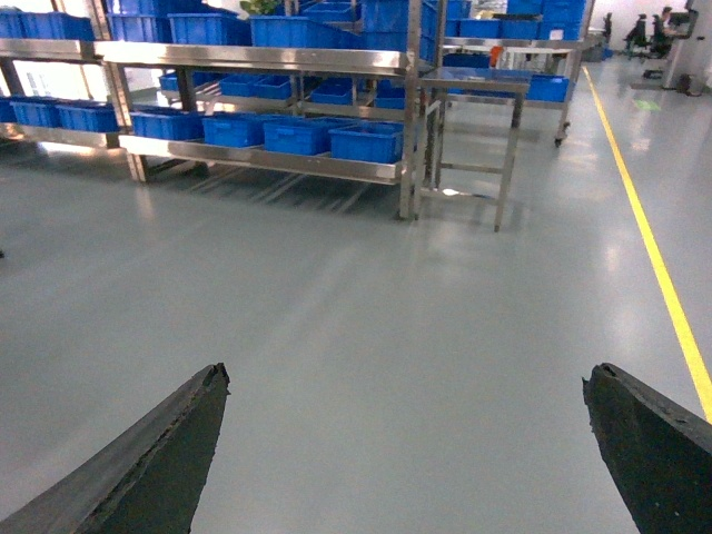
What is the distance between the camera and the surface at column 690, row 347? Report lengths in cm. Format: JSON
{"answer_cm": 165.3}
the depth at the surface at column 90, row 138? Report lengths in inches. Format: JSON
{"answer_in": 115.1}
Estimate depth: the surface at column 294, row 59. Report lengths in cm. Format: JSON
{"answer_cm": 222.2}
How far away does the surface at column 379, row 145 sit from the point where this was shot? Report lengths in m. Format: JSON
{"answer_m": 2.341}
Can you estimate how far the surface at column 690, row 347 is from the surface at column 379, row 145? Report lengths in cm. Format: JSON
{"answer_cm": 163.1}
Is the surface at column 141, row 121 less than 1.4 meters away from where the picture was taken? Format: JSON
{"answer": false}
